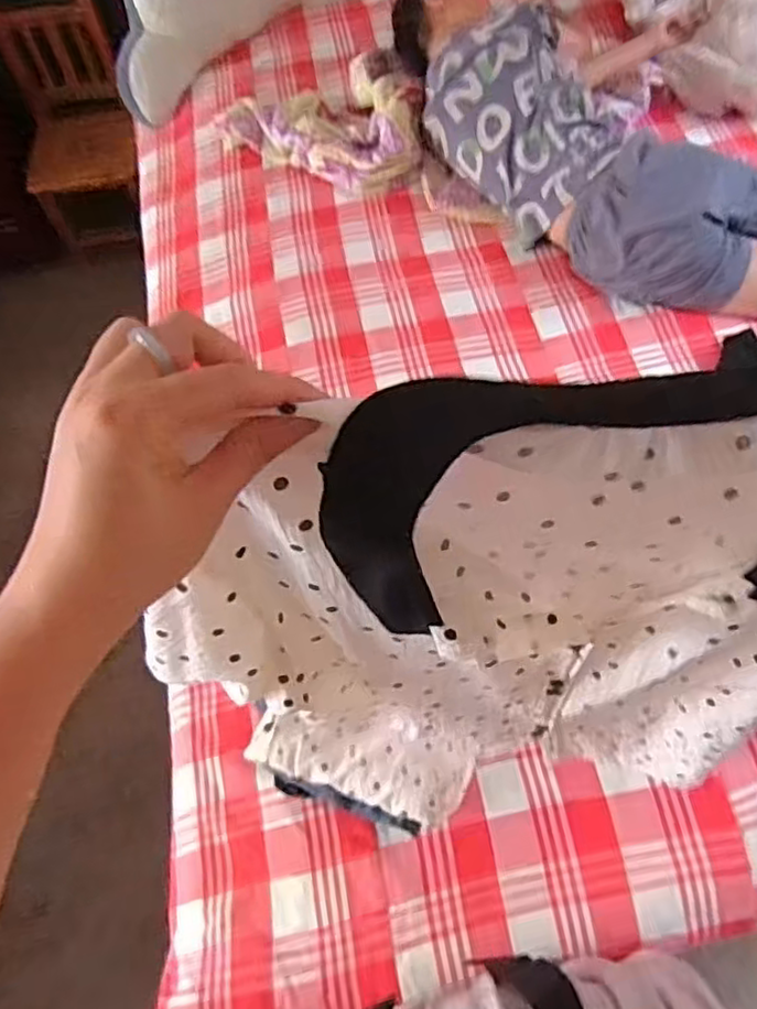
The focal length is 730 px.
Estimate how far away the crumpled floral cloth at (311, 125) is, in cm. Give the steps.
Endpoints: (227, 148), (415, 77)
True span: about 39.6 cm
Apparent span = sqrt((415 - 227)^2 + (148 - 77)^2) = 201 px
Distance from the camera = focal length * true span / apparent span = 730 * 39.6 / 201 = 143.8 cm
